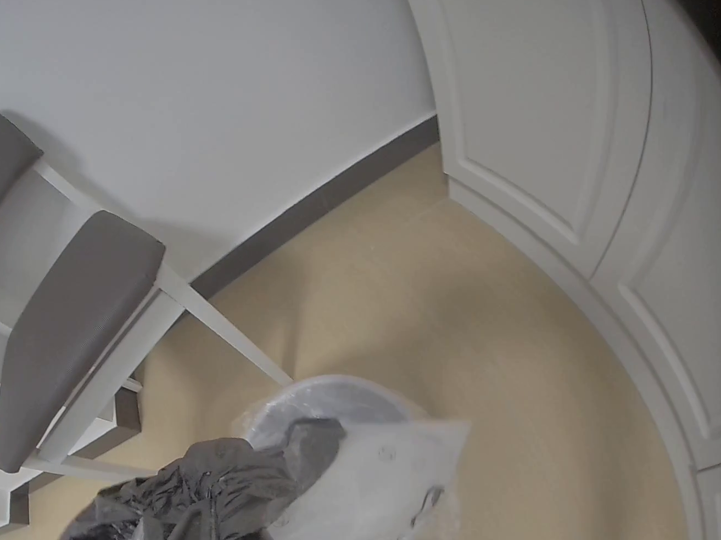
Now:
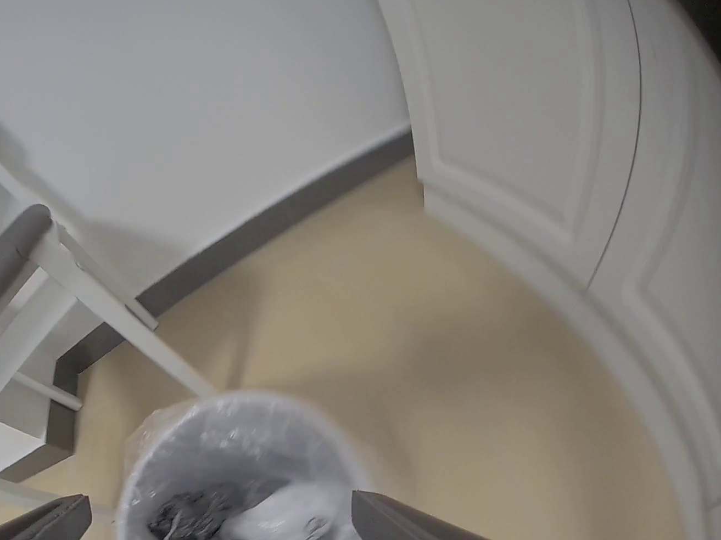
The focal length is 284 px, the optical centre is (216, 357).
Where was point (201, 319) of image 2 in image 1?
[251, 303]
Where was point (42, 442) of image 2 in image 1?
[114, 425]
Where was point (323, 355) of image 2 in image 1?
[366, 334]
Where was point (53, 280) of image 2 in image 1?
[164, 294]
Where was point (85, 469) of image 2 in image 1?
[155, 442]
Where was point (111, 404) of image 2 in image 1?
[171, 383]
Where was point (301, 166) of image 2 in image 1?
[336, 156]
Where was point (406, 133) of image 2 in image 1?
[432, 121]
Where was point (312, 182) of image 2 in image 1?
[346, 170]
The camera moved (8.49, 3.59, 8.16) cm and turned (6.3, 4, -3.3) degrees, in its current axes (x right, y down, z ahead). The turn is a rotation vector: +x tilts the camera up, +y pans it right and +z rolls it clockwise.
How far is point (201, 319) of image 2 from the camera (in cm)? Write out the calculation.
Same point in image 1: (251, 303)
Lens distortion: small
Corrected for the turn = (251, 303) rotated by (-6.3, -4, 3.3) degrees = (233, 337)
Disparity in x = 233 − 201 = 32 px
Pixels from centre = 233 − 216 = 17 px
Depth = (focal length × move right − pixels from centre × move ahead) ÷ disparity = (284 × 8.49 − 17 × 8.16) ÷ 32 = (2411.16 − 138.72) ÷ 32 = 2272.44 ÷ 32 = 71.0 cm
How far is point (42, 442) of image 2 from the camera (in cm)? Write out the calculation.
Same point in image 1: (114, 425)
Lens distortion: too large to triangulate
Depth ≈ 62.7 cm
